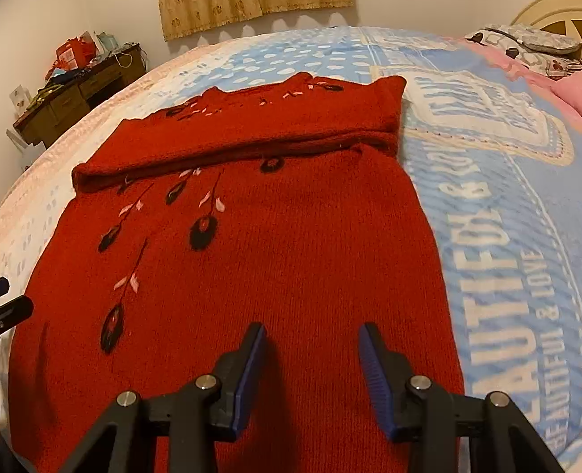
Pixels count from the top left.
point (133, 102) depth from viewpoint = 55.0 cm
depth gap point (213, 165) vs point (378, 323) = 11.1 cm
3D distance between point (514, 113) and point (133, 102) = 78.0 cm
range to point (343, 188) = 17.4 cm
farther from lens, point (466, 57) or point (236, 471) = point (466, 57)
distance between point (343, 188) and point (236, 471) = 17.0 cm
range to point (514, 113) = 26.5 cm
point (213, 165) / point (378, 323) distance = 18.5 cm
